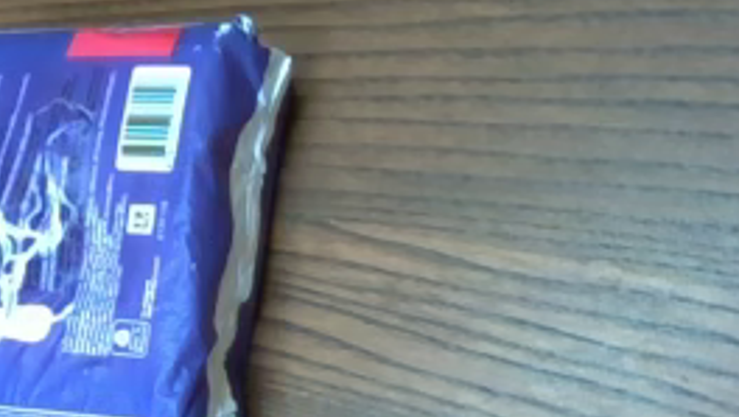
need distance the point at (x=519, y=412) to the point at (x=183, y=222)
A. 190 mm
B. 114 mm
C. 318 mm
B.
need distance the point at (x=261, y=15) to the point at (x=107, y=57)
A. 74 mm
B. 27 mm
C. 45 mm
A.
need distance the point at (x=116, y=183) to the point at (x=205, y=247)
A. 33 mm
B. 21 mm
A.
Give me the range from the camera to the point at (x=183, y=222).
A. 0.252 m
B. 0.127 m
A.
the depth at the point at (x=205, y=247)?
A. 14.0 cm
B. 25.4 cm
B.
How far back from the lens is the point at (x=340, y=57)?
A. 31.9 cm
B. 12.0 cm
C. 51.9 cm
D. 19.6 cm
A.
